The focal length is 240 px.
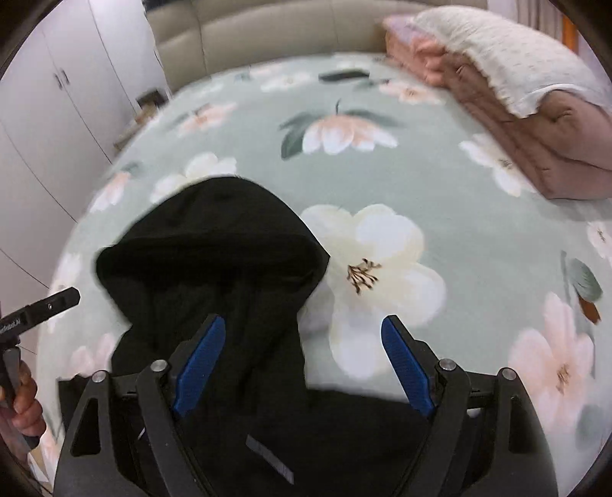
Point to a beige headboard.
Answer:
[267, 31]

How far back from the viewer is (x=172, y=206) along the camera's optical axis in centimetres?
28.3

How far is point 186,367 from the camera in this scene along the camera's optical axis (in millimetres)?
71

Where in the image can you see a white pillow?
(490,53)

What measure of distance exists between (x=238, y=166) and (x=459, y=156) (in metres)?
0.410

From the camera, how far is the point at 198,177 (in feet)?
1.303

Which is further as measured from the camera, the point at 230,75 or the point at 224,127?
the point at 230,75

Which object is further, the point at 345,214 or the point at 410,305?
the point at 345,214

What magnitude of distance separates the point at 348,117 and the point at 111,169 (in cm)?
75.3

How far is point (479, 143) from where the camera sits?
0.361 meters

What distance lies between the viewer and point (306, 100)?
0.524 metres

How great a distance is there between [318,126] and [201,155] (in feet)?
0.842

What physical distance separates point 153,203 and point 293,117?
1.157 feet

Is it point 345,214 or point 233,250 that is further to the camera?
point 345,214

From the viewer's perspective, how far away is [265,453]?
0.486ft

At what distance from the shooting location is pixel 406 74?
624 mm

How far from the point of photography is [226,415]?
167mm

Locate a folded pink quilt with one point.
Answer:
(535, 125)

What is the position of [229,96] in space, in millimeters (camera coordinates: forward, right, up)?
(659, -269, 553)

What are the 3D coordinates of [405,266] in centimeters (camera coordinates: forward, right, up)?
(24.7, 11.1, -1.4)
